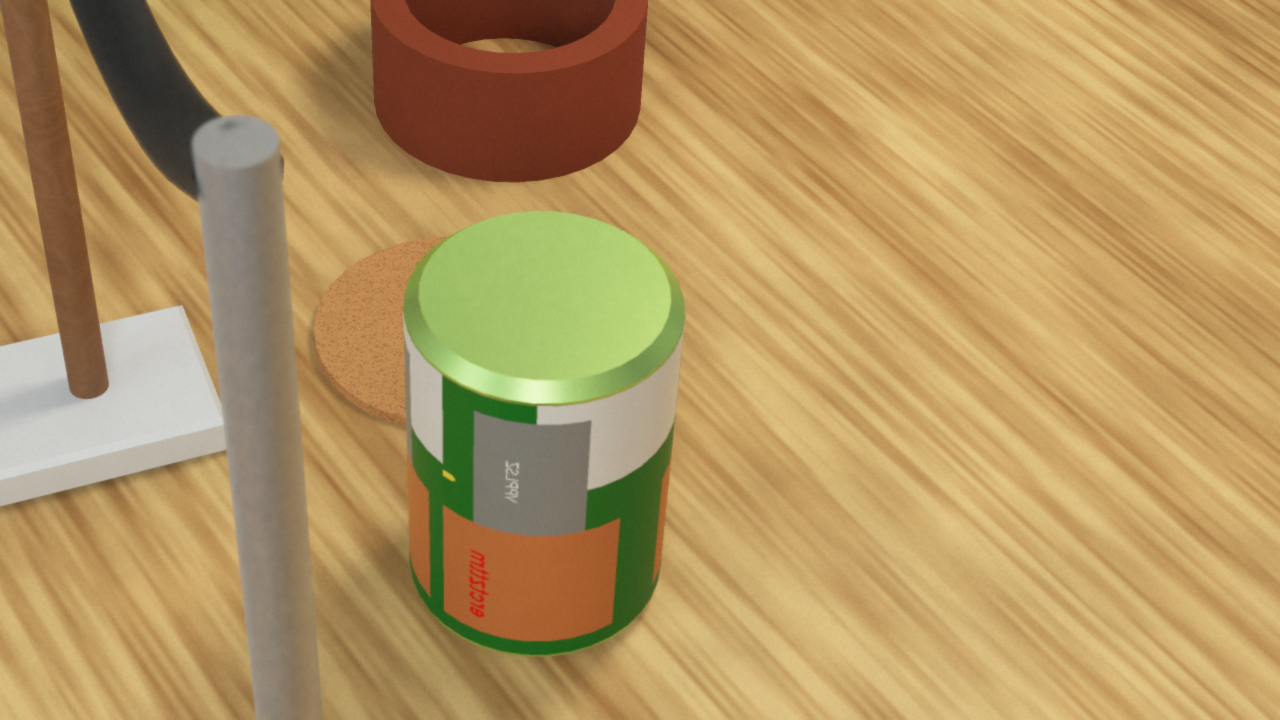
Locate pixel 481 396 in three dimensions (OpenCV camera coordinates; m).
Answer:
(-0.040, 0.009, 0.536)

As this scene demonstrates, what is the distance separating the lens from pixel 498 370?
53.6cm

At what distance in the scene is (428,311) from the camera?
55.0cm

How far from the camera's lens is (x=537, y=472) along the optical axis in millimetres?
551

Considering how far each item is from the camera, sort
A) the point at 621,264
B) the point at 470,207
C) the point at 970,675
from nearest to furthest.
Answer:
the point at 621,264
the point at 970,675
the point at 470,207

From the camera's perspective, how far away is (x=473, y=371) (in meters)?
0.537

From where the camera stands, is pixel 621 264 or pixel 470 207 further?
pixel 470 207

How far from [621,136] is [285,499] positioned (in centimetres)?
44.5

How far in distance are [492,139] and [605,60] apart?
0.048m

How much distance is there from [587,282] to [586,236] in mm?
19

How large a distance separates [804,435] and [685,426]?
3.8cm

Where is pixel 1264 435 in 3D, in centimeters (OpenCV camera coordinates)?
(20.3, 2.4, 69.2)

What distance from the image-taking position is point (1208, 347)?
28.37 inches

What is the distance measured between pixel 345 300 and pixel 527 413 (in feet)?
0.613

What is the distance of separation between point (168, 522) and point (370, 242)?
140mm

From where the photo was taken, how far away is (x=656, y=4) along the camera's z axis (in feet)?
2.780

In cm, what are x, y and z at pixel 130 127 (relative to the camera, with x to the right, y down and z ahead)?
(-8.6, -3.9, 35.9)

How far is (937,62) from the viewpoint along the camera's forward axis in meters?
0.830

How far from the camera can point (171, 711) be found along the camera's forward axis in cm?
58.9

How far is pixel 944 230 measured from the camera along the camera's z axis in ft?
2.483

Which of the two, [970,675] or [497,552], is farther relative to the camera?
[970,675]

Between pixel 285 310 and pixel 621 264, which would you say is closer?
pixel 285 310

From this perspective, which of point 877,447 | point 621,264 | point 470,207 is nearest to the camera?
point 621,264
